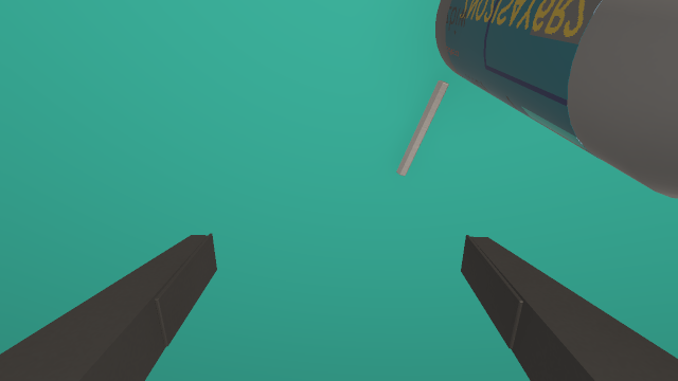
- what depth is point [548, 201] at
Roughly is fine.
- 216 millimetres from the camera.
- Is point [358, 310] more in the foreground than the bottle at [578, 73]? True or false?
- false
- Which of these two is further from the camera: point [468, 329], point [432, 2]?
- It would be point [468, 329].
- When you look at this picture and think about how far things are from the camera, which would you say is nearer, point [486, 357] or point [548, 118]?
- That would be point [548, 118].
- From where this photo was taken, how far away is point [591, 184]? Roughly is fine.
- I'd say 210 millimetres.
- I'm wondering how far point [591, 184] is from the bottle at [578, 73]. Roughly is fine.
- They're about 180 millimetres apart.
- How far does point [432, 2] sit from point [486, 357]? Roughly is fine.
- Approximately 305 millimetres.
